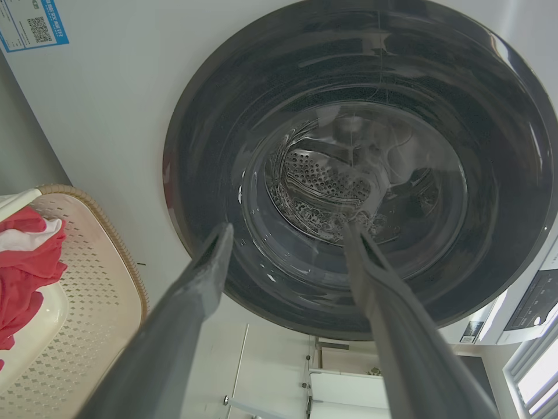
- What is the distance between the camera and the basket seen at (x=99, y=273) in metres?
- About 0.450 metres.
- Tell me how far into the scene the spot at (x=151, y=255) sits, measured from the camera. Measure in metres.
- Depth: 0.523 metres.
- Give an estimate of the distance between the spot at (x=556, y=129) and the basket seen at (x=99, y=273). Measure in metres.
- They're about 0.603 metres apart.
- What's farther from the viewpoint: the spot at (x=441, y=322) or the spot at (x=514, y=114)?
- The spot at (x=441, y=322) is the farther one.
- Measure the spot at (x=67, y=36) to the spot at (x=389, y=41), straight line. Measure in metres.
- Looks like 0.370 metres.
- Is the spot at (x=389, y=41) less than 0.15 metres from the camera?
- Nope
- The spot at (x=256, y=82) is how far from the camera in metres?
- I'd estimate 0.307 metres.
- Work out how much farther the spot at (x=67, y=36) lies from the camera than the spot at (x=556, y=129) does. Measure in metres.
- Looks like 0.098 metres.
